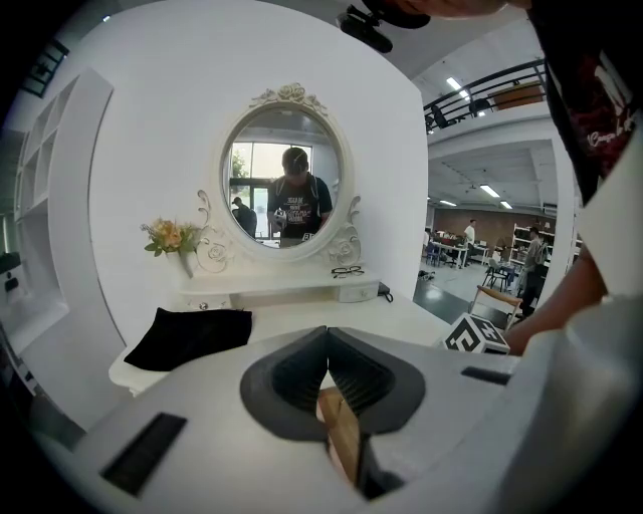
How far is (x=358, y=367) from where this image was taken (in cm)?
6.9

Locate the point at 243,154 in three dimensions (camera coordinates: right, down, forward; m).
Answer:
(-0.287, -0.365, 0.449)

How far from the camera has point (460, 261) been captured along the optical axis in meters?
4.468

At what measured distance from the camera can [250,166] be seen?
474 millimetres

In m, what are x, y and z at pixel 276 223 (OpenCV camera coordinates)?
(-0.179, -0.122, 0.561)

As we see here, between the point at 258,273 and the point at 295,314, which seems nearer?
the point at 295,314

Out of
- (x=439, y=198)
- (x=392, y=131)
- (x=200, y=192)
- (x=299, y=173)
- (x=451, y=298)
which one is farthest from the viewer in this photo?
(x=439, y=198)

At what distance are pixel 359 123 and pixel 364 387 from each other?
0.809 metres

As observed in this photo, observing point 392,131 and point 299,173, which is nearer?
point 299,173

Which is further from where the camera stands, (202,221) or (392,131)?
(392,131)

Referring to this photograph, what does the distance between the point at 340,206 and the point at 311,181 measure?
0.490ft

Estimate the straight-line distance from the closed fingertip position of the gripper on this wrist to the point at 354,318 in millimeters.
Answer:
406

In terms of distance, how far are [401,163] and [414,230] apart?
0.372 metres

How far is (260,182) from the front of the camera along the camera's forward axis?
504 mm

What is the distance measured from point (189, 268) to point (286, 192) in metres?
0.479

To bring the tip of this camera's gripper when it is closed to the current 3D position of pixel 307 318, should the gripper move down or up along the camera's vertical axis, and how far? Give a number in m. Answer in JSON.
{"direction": "down", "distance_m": 0.152}

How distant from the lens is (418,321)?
448 mm

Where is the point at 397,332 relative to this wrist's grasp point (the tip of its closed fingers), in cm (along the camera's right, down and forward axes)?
(21.7, 18.4, 29.5)

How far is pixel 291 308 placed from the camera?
1.664ft

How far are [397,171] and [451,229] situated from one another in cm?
609.4

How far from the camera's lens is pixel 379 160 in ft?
1.985

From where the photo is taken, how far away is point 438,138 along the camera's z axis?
80.55 inches

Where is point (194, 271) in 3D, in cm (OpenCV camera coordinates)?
(-49.5, 6.3, 47.8)

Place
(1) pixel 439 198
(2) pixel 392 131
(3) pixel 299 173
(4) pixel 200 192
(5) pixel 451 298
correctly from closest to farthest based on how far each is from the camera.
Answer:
(4) pixel 200 192, (3) pixel 299 173, (2) pixel 392 131, (5) pixel 451 298, (1) pixel 439 198

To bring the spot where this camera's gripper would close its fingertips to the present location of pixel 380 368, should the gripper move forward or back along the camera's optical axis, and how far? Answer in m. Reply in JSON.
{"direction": "back", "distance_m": 0.053}

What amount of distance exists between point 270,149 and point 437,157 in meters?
3.439

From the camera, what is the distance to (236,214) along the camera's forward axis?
497 mm
